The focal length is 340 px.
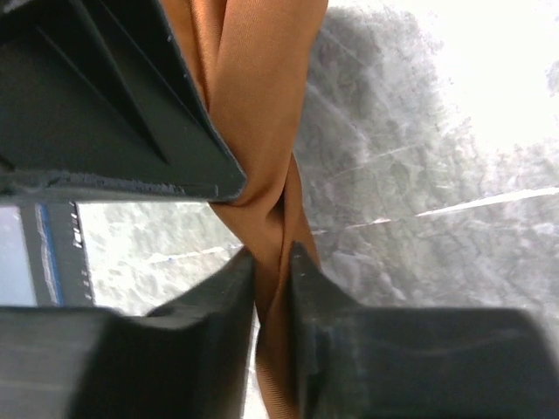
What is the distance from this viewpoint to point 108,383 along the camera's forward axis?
3.7cm

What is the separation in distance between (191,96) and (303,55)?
0.059 meters

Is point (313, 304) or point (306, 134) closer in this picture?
point (313, 304)

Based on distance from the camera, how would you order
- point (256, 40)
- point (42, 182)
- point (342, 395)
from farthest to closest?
point (256, 40), point (42, 182), point (342, 395)

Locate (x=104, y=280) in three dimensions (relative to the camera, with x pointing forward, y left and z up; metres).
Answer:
(0.340, 0.181, -0.073)

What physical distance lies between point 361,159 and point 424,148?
3.4 cm

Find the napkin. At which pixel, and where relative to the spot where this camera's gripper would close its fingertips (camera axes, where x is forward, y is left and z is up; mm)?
(262, 96), offset (-11, 4, 63)

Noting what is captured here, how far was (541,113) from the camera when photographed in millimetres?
150

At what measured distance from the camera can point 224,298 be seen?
0.284 ft

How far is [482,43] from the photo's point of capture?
6.29 inches

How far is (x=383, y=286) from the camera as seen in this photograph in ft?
0.634

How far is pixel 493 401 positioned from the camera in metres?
0.029

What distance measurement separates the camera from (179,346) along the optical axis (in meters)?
0.049

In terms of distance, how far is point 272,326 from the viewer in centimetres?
13.4

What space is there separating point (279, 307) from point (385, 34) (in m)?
0.151

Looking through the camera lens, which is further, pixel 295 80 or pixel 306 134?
pixel 306 134

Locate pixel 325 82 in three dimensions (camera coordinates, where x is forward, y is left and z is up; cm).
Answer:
(20.2, -2.3, 7.4)

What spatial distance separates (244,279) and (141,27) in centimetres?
8.1
